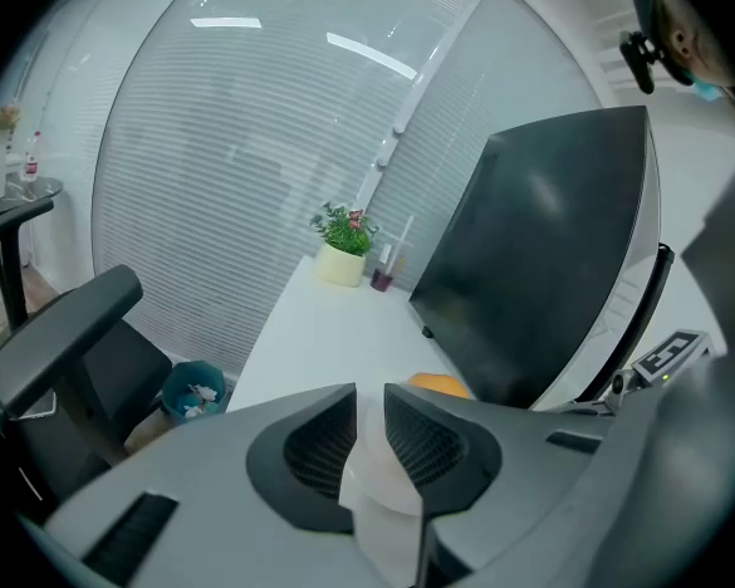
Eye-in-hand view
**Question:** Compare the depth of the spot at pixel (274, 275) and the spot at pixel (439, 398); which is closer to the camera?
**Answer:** the spot at pixel (439, 398)

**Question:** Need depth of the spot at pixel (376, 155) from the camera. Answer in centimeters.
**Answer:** roughly 44.9 cm

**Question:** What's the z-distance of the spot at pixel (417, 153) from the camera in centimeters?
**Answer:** roughly 46.2 cm

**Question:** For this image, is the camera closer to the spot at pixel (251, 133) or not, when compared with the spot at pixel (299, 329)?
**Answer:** no

